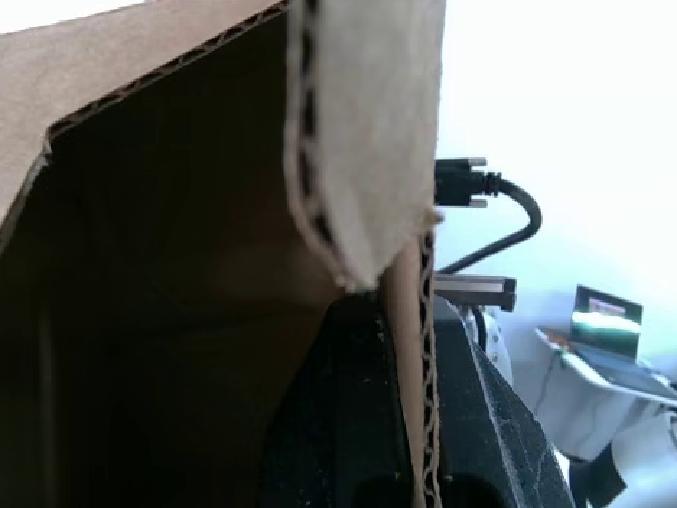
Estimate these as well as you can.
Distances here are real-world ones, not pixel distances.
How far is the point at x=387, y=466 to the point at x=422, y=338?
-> 15 mm
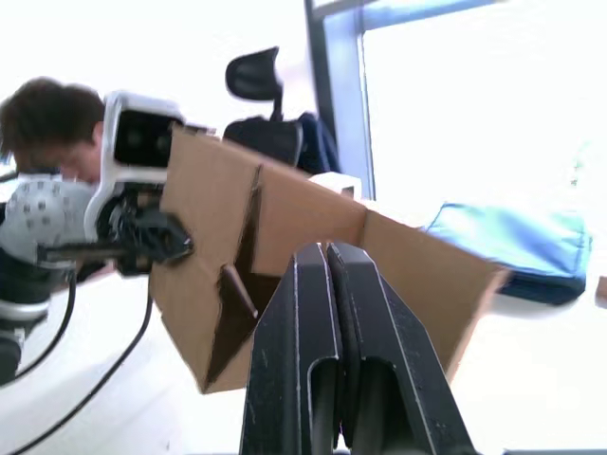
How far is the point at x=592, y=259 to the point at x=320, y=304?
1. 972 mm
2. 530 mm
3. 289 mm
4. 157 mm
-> 2.
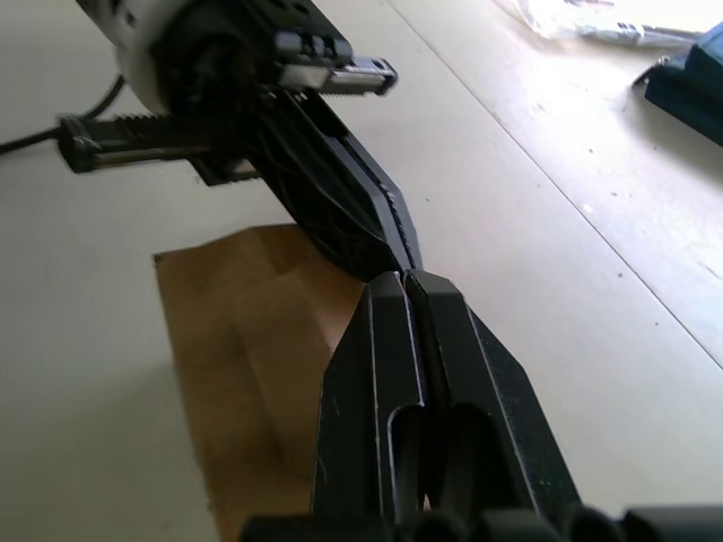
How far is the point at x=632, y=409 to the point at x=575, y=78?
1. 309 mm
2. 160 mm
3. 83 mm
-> 1.
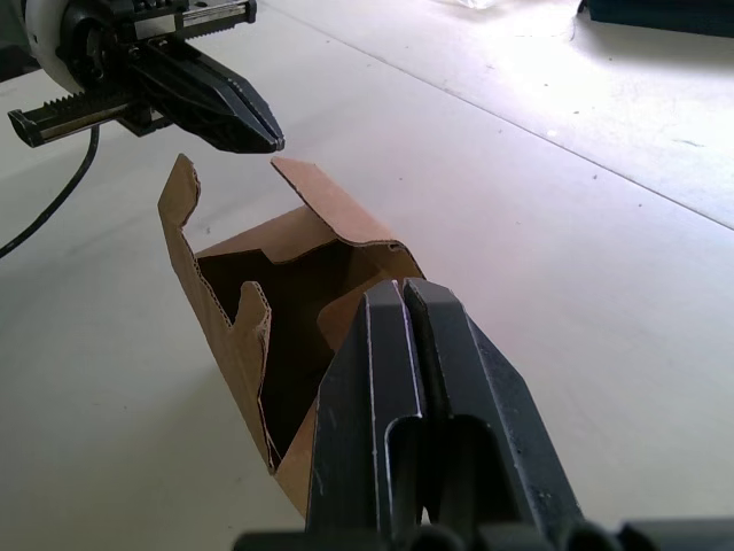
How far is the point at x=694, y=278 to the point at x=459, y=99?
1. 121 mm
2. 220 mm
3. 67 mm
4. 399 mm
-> 2.
